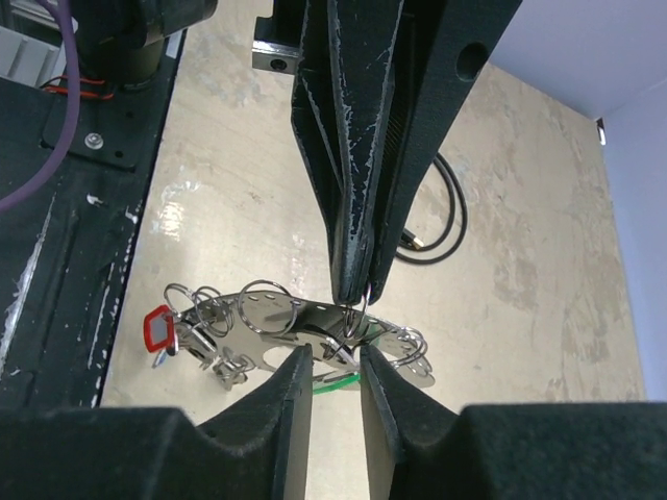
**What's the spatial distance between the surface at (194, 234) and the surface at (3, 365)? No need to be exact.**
16 cm.

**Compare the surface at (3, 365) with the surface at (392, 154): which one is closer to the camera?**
The surface at (392, 154).

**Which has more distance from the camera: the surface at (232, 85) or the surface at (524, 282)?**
The surface at (524, 282).

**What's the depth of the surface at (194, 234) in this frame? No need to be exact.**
40 cm.

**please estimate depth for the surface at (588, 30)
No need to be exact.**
67 cm.

